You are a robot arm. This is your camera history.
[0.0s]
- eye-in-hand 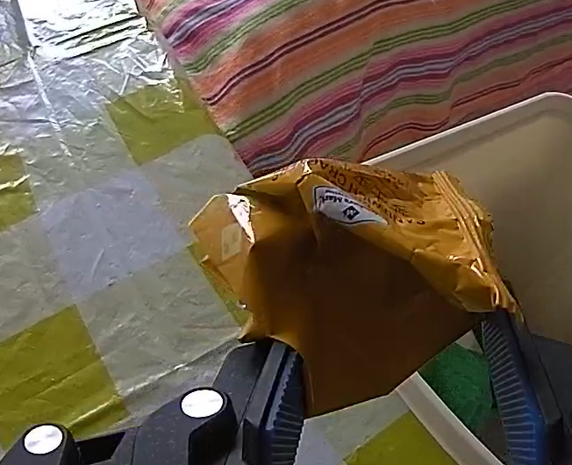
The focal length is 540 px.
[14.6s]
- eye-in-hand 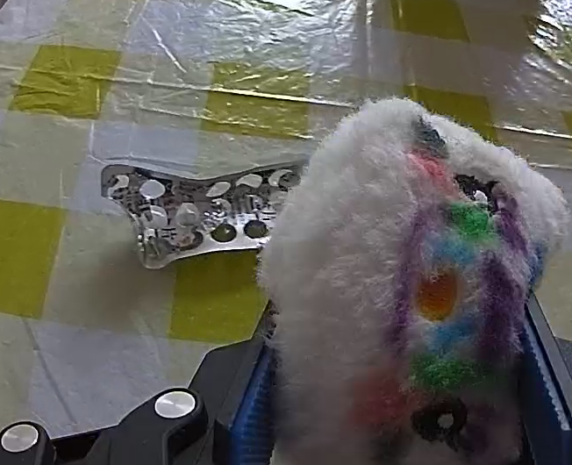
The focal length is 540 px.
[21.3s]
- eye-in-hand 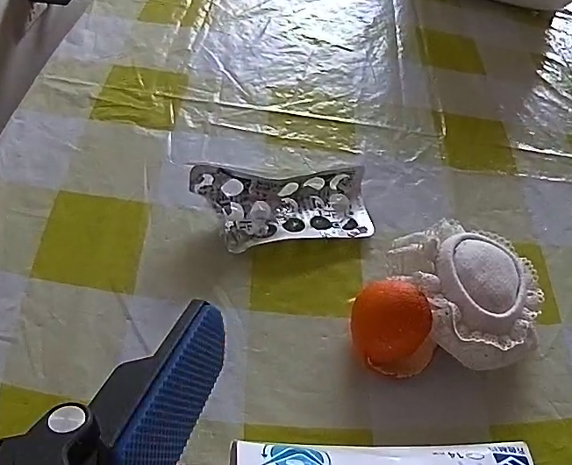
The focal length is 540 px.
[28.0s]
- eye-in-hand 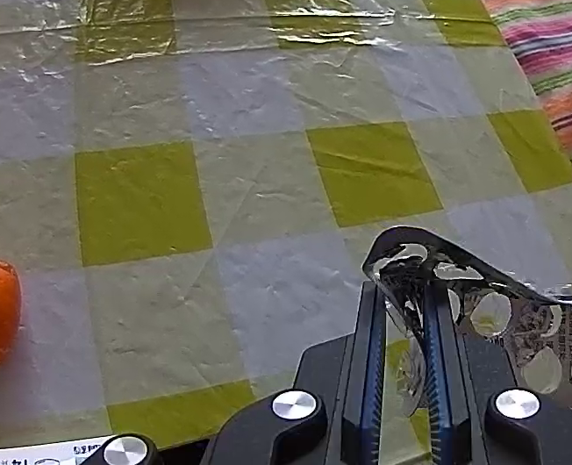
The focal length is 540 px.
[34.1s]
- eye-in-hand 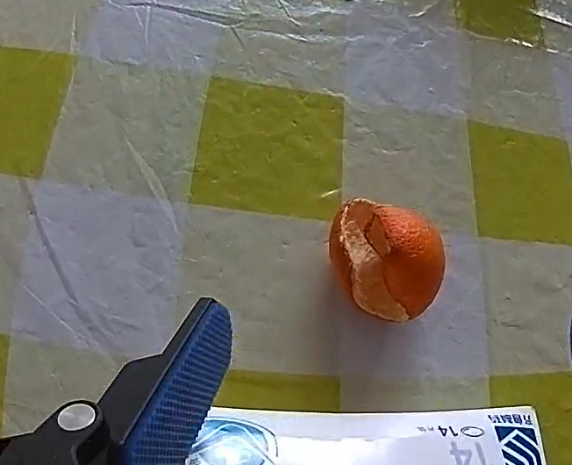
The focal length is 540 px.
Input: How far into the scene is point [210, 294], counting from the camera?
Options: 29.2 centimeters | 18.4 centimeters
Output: 18.4 centimeters
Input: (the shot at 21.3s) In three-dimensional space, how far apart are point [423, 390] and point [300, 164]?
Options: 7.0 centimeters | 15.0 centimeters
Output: 15.0 centimeters
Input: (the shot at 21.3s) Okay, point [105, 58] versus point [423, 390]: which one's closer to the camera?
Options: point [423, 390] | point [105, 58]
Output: point [423, 390]
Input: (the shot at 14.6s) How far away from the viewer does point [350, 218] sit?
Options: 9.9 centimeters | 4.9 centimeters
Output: 9.9 centimeters
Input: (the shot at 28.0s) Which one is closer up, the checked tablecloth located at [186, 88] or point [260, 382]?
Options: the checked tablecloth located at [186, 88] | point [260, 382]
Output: point [260, 382]
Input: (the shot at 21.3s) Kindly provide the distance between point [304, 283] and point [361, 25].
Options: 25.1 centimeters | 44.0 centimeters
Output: 25.1 centimeters
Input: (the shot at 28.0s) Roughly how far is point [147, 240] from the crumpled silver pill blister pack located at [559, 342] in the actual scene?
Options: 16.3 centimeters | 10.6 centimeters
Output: 16.3 centimeters
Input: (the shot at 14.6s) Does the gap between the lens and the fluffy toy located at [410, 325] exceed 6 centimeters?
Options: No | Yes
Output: Yes
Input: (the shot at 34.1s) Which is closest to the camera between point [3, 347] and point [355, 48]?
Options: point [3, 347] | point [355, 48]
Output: point [3, 347]
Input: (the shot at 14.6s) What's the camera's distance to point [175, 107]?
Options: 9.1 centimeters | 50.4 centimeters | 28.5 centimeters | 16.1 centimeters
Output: 28.5 centimeters
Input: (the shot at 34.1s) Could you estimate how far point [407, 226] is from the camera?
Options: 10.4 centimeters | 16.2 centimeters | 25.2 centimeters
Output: 16.2 centimeters
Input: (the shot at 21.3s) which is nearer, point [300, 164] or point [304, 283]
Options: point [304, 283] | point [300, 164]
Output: point [304, 283]
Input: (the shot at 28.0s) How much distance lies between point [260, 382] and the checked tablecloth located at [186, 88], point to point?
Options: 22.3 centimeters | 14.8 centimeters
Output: 14.8 centimeters
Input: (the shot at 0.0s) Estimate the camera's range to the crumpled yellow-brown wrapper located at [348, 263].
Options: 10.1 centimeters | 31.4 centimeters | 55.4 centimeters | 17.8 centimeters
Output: 10.1 centimeters
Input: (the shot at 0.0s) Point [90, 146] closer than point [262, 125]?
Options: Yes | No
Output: Yes
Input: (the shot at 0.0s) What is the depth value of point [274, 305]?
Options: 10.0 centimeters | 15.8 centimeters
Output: 10.0 centimeters
